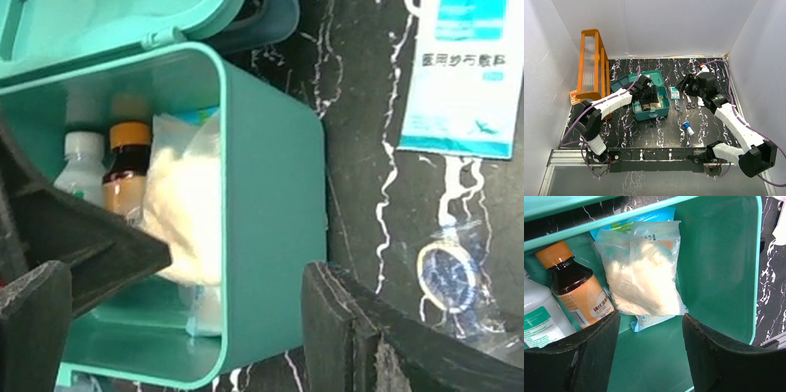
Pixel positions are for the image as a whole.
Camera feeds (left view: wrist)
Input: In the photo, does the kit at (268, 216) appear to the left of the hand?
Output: No.
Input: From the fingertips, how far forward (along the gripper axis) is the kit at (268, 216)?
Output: 9.6 cm.
